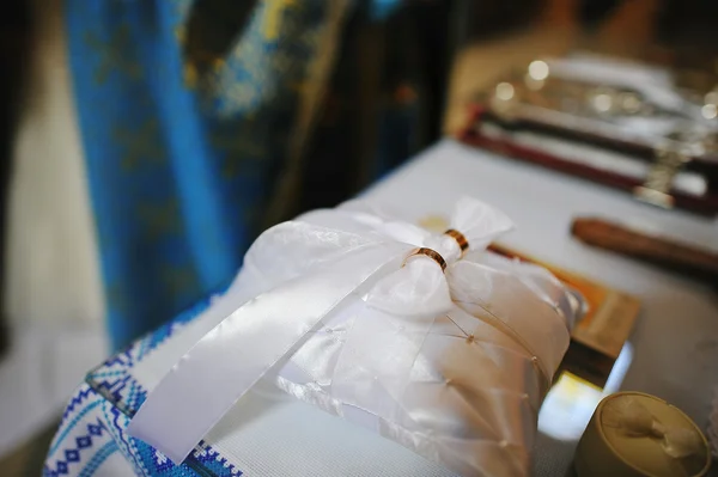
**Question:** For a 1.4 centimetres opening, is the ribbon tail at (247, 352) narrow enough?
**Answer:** no

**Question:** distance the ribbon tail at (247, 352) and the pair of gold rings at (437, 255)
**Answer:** 10.5 centimetres

